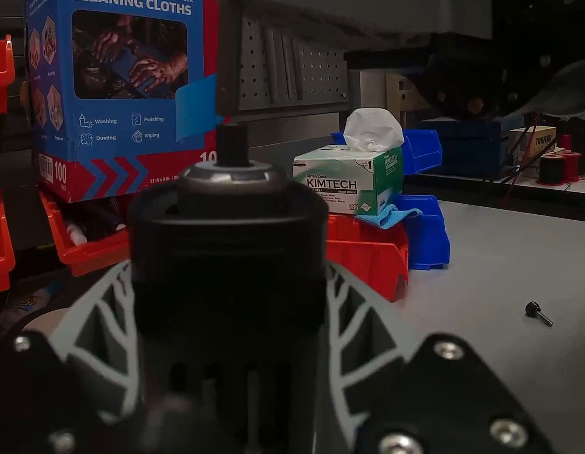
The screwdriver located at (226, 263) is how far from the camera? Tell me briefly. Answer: Maybe 9.2 cm.
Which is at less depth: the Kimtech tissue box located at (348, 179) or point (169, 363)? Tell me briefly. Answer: Point (169, 363).
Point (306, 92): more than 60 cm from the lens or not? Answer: yep
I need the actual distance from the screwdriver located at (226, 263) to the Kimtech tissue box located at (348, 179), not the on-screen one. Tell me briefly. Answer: Around 40.8 cm, point to point.
